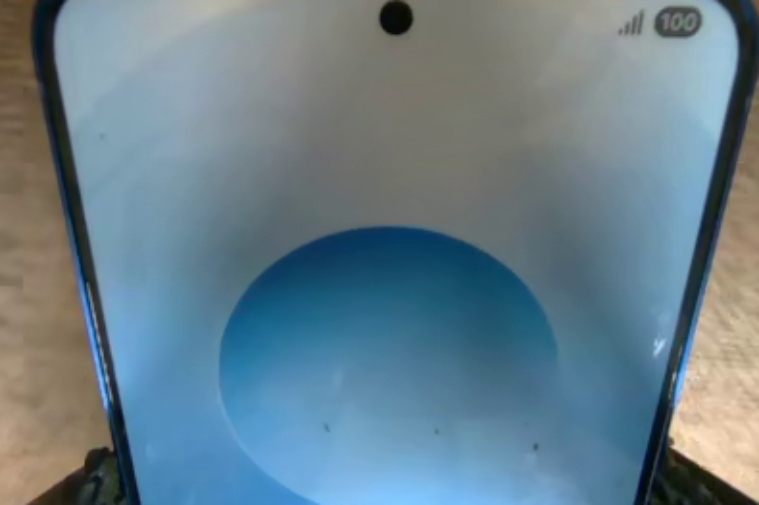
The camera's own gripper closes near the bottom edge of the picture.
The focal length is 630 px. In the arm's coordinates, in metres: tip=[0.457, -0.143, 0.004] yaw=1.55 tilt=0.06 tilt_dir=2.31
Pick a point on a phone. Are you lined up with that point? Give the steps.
Phone: pixel (394, 154)
Spot straight below the gripper: (387, 485)
Gap right in the image ≈ 0.000 m
Gap up in the image ≈ 0.053 m
Image right, in the arm's axes = (cos(yaw), sin(yaw)) = (cos(1.55), sin(1.55)) = (0.021, 1.000)
Image up, in the arm's axes = (-sin(yaw), cos(yaw)) = (-1.000, 0.021)
Move = gap right × image right + gap up × image up = 0.000 × (0.021, 1.000) + 0.053 × (-1.000, 0.021) = (-0.053, 0.001) m
Goal = tip + move = (0.457, -0.143) + (-0.053, 0.001) = (0.404, -0.142) m
Distance to move = √((-0.053)² + 0.001²) = 0.053 m
Lined up (within 0.02 m)? 0.053 ≥ 0.02, so no
